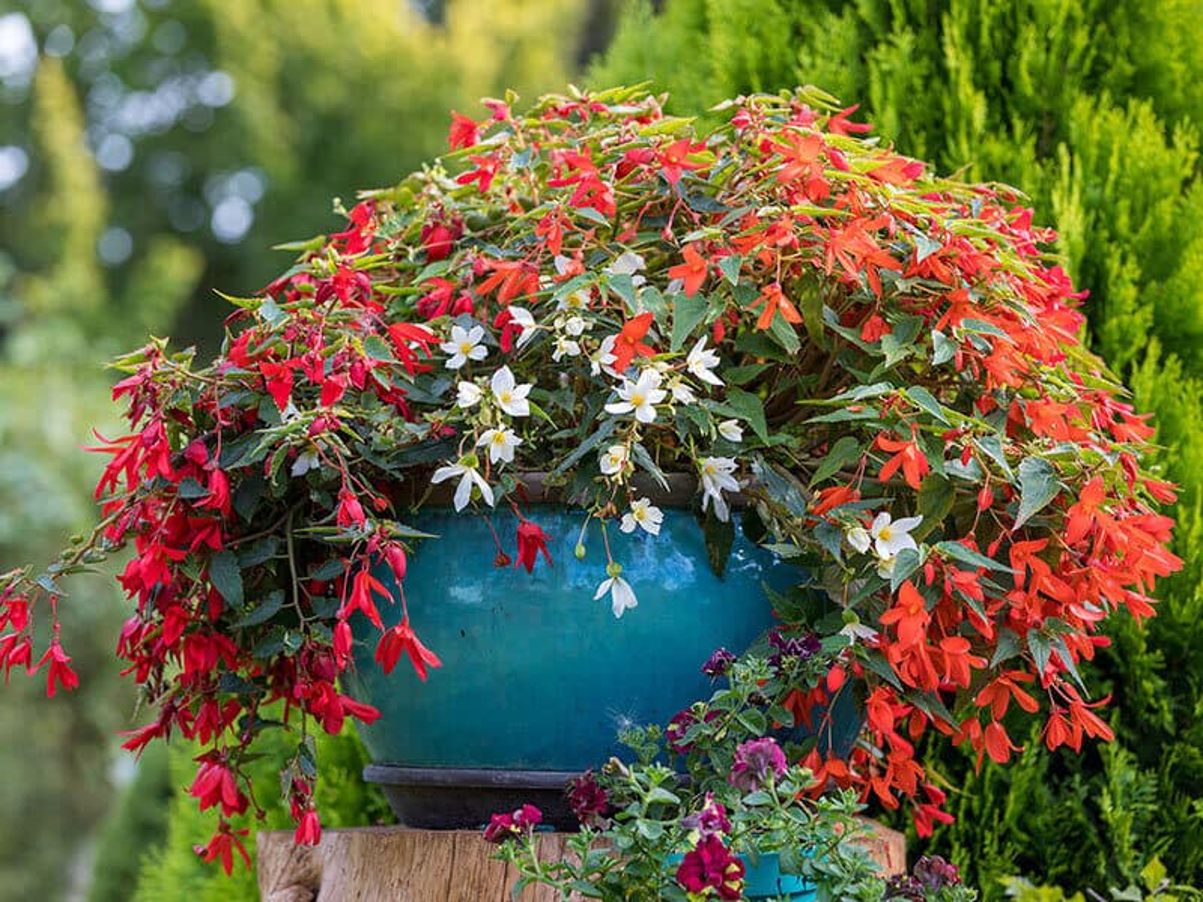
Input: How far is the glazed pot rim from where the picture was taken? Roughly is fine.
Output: 137 cm
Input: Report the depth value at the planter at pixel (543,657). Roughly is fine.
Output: 137 cm
